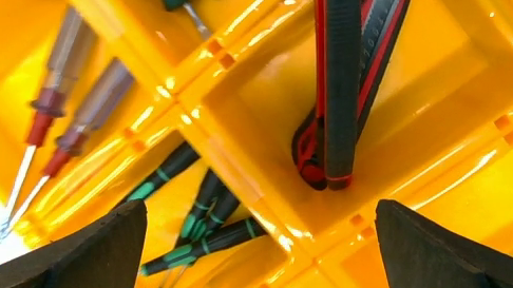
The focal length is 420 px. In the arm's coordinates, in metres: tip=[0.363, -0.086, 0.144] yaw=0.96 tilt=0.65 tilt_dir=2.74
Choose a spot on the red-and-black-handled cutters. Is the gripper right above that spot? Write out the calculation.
Red-and-black-handled cutters: at (339, 70)
Going straight down, the gripper lands at: (293, 138)
Error right in the picture ≈ 0.029 m
Error up in the picture ≈ 0.048 m
Picture right, in the arm's axes = (cos(yaw), sin(yaw)) = (cos(0.96), sin(0.96)) = (0.574, 0.819)
Picture up, in the arm's axes = (-sin(yaw), cos(yaw)) = (-0.819, 0.574)
Move = error right × picture right + error up × picture up = 0.029 × (0.574, 0.819) + 0.048 × (-0.819, 0.574) = (-0.023, 0.051) m
Goal = tip + move = (0.363, -0.086) + (-0.023, 0.051) = (0.340, -0.035) m
Length of the move = √((-0.023)² + 0.051²) = 0.056 m
Lined up (within 0.02 m)? 0.056 ≥ 0.02, so no
